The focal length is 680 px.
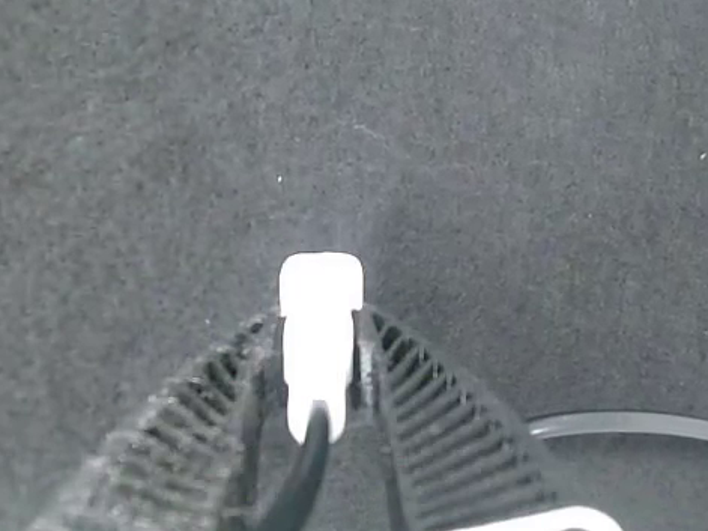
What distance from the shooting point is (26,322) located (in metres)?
0.16

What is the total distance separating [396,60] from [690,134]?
7.8 cm

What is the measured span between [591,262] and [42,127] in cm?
13.5

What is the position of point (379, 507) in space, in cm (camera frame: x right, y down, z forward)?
(0.6, 5.7, 16.4)

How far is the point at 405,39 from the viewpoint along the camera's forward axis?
16.6cm

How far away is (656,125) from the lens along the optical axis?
173 millimetres

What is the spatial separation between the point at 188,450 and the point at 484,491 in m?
0.04

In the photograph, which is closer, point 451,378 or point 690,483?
point 451,378

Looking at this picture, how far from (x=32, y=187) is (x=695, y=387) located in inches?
6.58

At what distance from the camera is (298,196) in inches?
6.40

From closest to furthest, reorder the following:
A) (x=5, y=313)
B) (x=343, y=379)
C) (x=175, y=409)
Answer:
(x=175, y=409)
(x=343, y=379)
(x=5, y=313)

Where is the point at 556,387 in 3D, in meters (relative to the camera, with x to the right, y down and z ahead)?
(0.050, 0.030, 0.169)

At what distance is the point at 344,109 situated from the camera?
164 mm

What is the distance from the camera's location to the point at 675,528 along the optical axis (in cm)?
17.2

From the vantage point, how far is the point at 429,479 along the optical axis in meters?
0.09

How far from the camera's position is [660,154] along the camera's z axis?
0.567 ft

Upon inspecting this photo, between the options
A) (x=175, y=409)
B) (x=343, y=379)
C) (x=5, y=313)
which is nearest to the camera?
(x=175, y=409)

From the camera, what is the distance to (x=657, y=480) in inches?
6.75

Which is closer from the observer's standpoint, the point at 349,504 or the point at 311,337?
the point at 311,337

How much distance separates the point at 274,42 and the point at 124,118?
0.129 ft

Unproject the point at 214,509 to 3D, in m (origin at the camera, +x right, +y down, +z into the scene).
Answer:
(-0.017, 0.030, 0.087)

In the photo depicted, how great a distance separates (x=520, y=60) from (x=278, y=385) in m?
0.10
